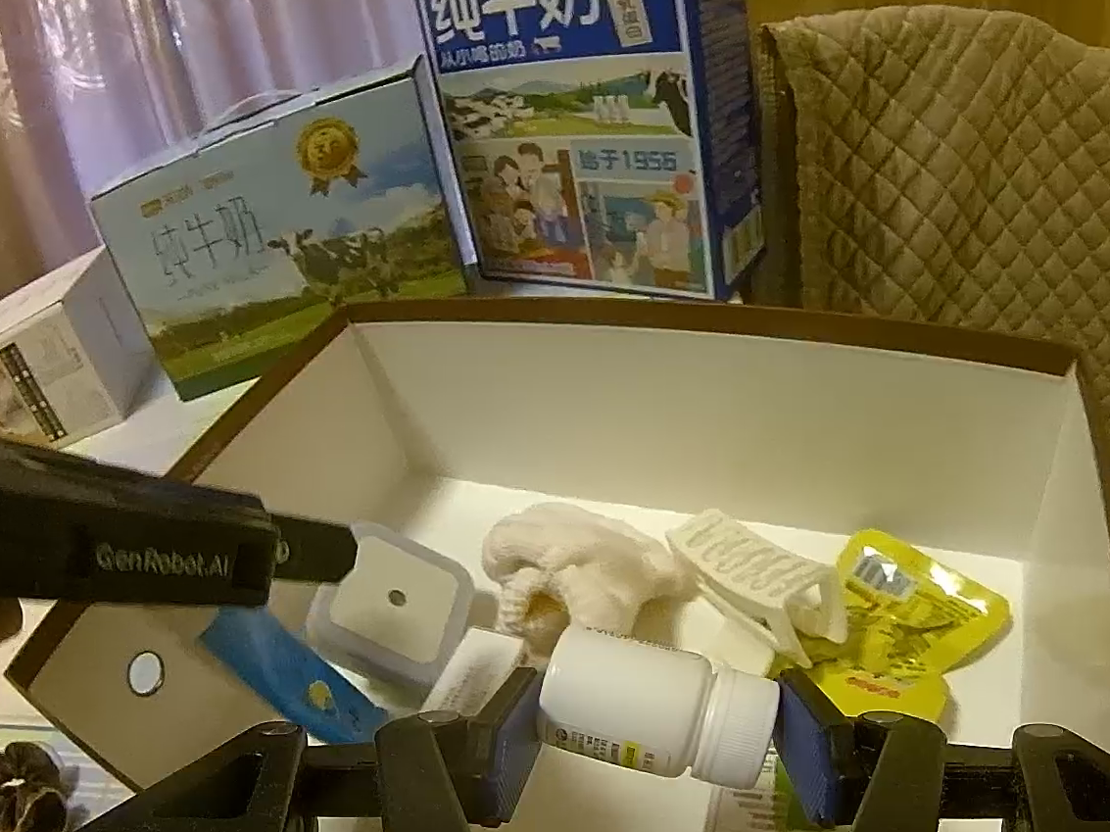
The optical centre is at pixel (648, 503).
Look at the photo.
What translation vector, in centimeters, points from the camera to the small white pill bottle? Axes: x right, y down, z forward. -0.4, 3.4, 12.7
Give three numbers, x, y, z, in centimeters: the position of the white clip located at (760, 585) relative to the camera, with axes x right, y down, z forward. 3.7, 2.7, 26.4
